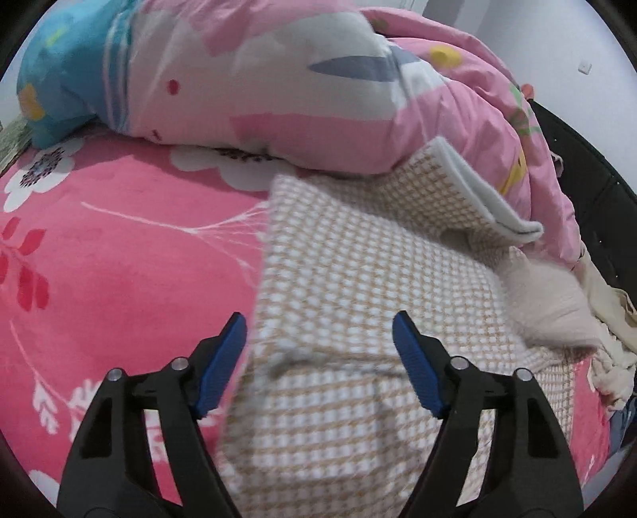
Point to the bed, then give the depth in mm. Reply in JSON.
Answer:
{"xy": [120, 247], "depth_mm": 178}

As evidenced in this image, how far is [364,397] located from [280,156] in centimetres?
28.6

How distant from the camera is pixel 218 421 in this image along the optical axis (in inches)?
4.96

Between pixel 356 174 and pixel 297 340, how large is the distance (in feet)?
0.757

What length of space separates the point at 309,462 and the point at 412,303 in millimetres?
160

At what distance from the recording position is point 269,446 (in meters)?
0.114

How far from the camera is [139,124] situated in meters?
0.242

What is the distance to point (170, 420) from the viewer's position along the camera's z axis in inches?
1.81

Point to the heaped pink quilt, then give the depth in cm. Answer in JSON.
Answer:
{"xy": [303, 92], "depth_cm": 20.4}

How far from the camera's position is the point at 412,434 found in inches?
5.35

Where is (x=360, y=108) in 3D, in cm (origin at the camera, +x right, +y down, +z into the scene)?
(4.1, -14.7, 21.3)

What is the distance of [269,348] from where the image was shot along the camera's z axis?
5.49 inches

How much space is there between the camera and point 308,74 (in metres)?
0.190

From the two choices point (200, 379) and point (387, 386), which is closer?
point (200, 379)

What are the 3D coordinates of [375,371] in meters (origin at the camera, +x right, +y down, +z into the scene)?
(0.041, 0.085, 0.163)

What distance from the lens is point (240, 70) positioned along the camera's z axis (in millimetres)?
186

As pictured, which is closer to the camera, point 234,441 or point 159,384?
point 159,384

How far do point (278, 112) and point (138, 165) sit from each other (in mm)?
217

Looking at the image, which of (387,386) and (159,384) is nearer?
(159,384)
